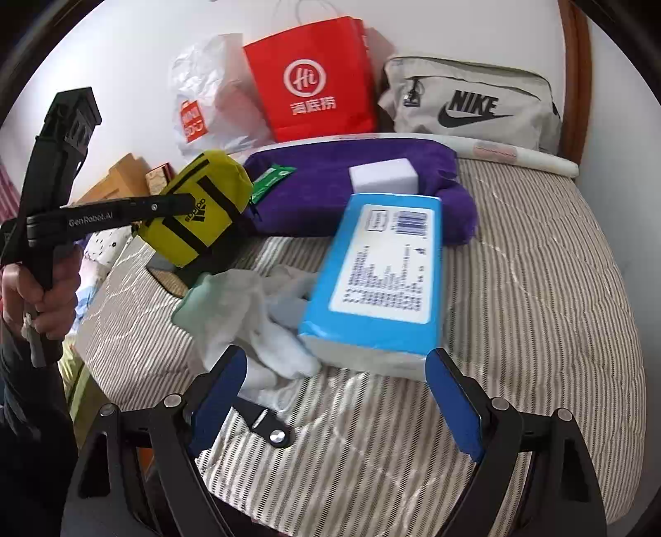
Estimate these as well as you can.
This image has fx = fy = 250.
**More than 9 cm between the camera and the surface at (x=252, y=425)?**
Yep

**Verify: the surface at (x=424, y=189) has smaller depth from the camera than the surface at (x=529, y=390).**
Nope

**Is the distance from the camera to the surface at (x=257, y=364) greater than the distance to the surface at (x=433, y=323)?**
Yep

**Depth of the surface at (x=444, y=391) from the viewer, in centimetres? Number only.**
8.8

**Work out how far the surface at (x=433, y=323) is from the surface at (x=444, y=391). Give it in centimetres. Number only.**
6.2

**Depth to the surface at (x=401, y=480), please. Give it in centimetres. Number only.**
13.6

